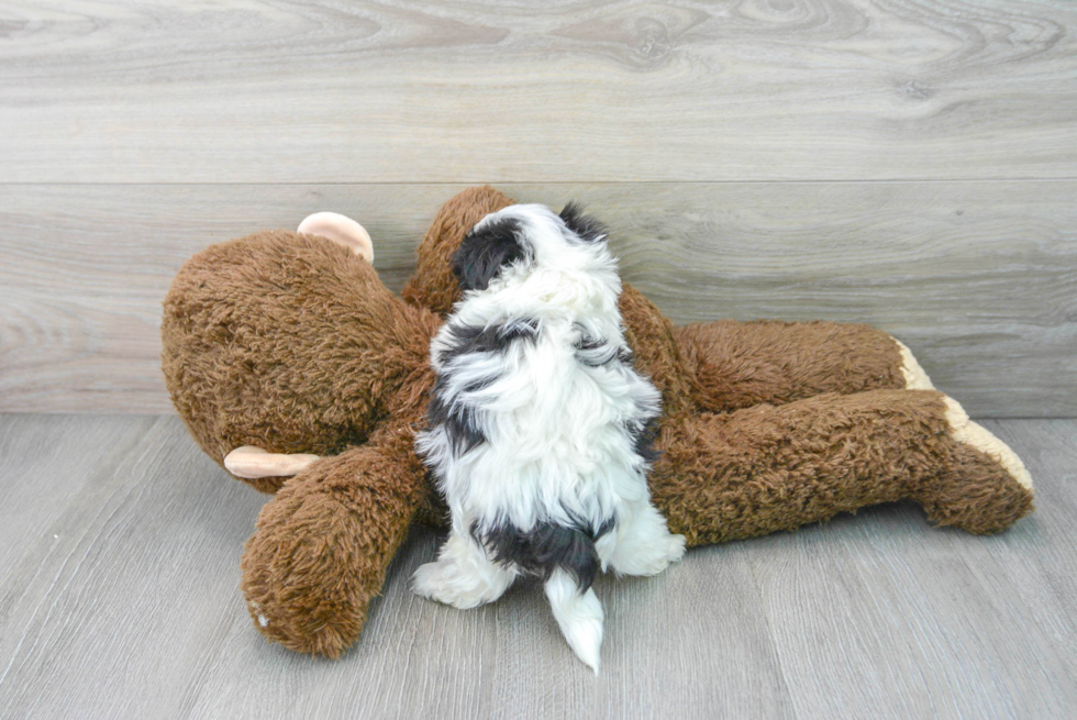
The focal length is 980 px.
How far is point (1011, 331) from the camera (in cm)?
76.9
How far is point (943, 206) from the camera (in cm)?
72.0
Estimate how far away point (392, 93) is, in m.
0.693
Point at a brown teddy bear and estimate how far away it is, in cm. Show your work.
Pixel: (366, 398)
Edges: (168, 385), (1025, 471)
Size in pixels = sqrt((1025 - 168)**2 + (471 - 385)**2) = 861 px
True size ~ 56.0 cm
Depth = focal length * true size / size in pixels = 980 * 56.0 / 861 = 63.7 cm
